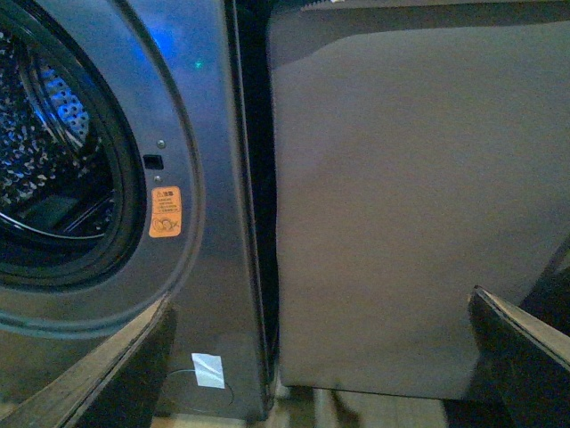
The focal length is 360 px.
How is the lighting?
The scene is dim, with the lower area especially dark.

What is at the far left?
a large round machine door

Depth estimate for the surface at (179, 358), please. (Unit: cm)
49.0

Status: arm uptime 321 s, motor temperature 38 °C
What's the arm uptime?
321 s

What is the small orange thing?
It is a sticker or label on the metal front panel.

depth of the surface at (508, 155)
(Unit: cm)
31.4

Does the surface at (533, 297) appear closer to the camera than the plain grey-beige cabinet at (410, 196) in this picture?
Nope

